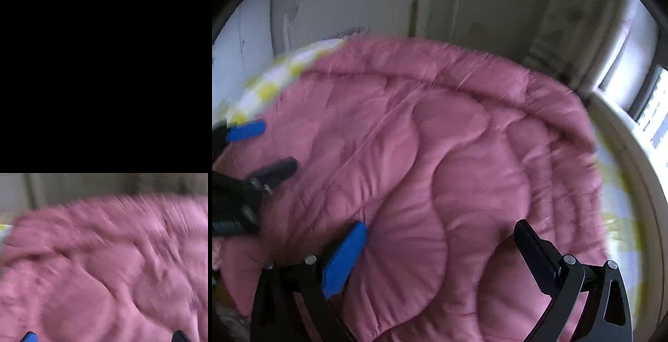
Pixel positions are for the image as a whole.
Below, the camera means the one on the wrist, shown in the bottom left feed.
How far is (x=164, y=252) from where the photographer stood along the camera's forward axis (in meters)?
0.207

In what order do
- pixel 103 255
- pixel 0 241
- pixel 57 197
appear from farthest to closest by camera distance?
1. pixel 57 197
2. pixel 0 241
3. pixel 103 255

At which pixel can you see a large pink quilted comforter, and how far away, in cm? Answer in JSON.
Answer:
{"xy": [119, 286], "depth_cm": 16.2}

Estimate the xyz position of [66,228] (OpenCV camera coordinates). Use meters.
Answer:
(-0.060, -0.048, 0.251)

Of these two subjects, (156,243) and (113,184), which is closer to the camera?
(156,243)

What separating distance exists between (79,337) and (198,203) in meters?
0.392

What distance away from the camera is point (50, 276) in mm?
185

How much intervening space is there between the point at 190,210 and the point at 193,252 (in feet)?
0.440

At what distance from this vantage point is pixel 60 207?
1.054 feet

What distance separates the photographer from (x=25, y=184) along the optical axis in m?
0.991

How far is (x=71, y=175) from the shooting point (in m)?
1.083

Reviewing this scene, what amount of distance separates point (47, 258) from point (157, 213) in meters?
0.199

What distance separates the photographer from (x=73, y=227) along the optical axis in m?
0.252

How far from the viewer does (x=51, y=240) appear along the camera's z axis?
23.4cm

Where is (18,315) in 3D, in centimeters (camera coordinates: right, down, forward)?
(-8.7, 5.5, 13.9)

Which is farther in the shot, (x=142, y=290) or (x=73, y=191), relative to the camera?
(x=73, y=191)

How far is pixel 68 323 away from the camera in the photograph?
0.129 meters

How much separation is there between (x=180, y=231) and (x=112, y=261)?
0.147m
